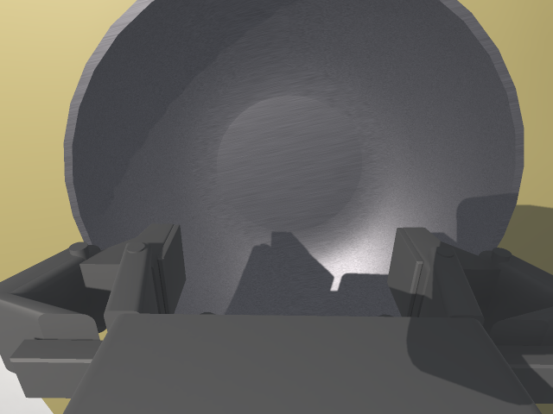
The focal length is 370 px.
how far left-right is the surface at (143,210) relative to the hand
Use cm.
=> Left 6.5 centimetres.
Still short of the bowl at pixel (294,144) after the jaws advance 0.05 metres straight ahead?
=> Yes.
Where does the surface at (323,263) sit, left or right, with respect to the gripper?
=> Right.
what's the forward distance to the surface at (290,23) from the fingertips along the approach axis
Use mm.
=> 56 millimetres.
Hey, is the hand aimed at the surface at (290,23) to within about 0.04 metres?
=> No.
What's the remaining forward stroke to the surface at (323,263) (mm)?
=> 66 millimetres.
